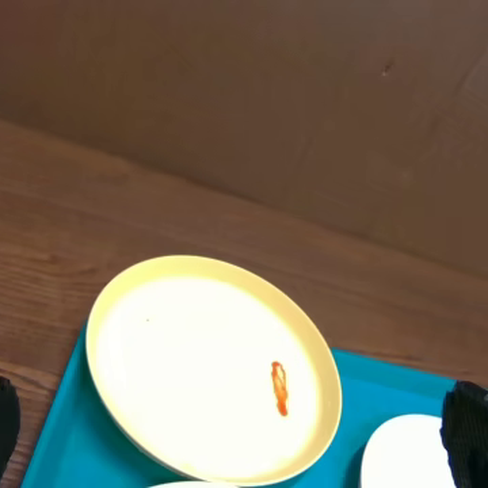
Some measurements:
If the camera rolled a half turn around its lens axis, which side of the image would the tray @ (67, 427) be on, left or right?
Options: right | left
right
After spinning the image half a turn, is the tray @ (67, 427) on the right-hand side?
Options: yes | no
yes
